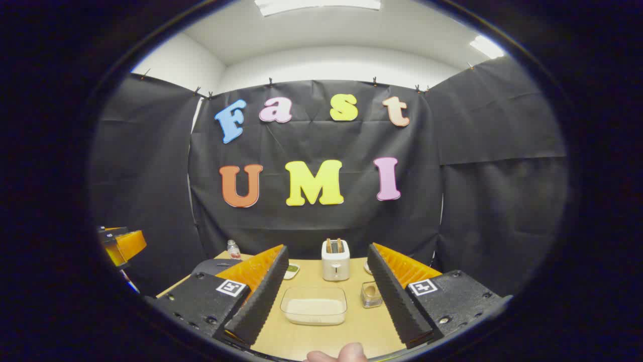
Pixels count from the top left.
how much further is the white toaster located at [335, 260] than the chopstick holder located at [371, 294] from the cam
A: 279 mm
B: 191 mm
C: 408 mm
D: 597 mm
B
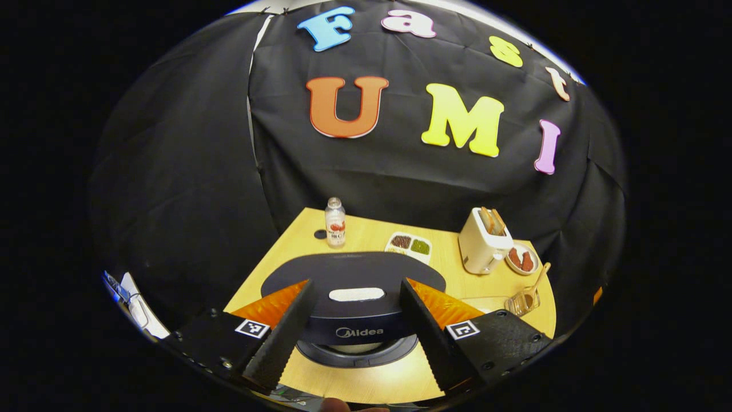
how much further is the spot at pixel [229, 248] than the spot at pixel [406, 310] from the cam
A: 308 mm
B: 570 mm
B
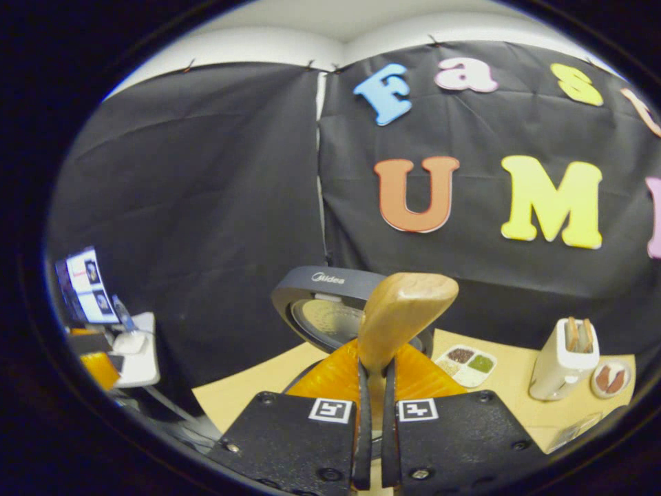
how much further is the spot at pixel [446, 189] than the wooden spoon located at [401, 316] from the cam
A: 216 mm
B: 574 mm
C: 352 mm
B
